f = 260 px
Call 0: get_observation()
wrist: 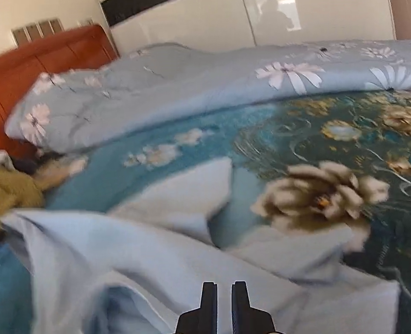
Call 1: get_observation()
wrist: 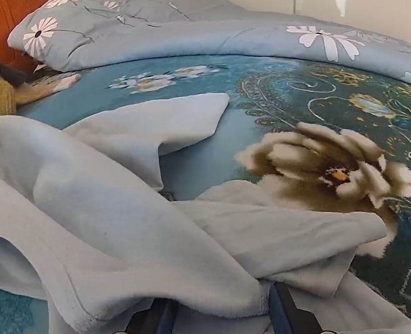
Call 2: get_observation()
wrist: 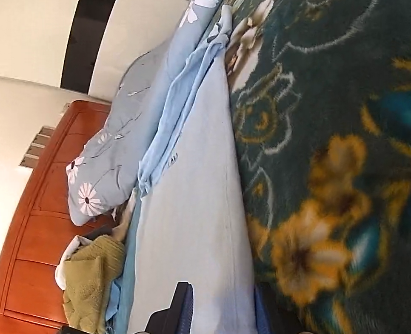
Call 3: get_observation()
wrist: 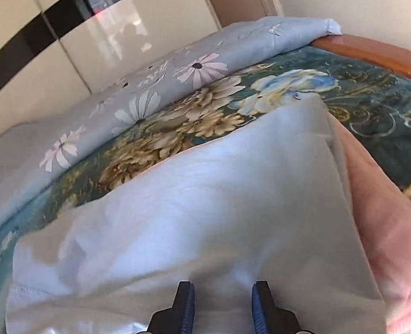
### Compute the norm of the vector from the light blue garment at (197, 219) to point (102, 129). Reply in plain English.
It's about 61.5 cm.

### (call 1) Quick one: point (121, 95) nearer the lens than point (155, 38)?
Yes.

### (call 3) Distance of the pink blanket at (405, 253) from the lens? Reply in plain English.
About 9.3 cm from the camera.

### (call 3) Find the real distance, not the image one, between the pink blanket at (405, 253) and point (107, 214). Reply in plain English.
About 20.0 cm, straight-line.

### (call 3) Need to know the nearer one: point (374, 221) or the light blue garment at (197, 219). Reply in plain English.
Point (374, 221), I think.

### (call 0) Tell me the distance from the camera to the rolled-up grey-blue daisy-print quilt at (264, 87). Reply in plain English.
Its depth is about 63.8 cm.

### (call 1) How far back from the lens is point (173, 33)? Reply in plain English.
I'd say 65.8 cm.

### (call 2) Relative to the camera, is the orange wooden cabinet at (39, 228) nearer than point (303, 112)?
No.

